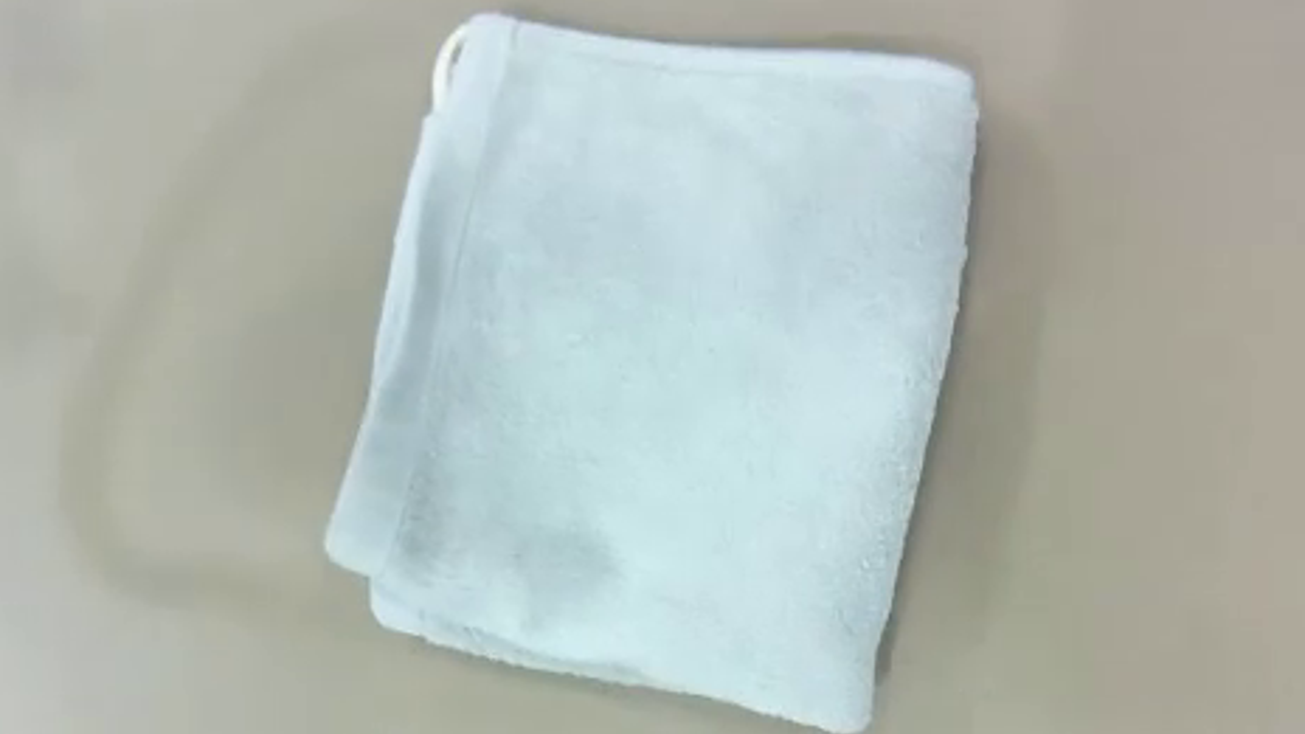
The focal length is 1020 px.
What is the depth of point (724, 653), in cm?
32.3
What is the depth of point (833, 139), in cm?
28.3
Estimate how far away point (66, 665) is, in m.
0.416
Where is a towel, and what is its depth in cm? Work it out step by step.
Position in the image: (679, 271)
Edges: (587, 676), (721, 49)
Size in the image = sqrt((721 - 587)**2 + (676 - 49)**2) = 641 px
Actual size ~ 20.5 cm
Distance from the camera = focal length * actual size / size in the image = 1020 * 20.5 / 641 = 32.6 cm
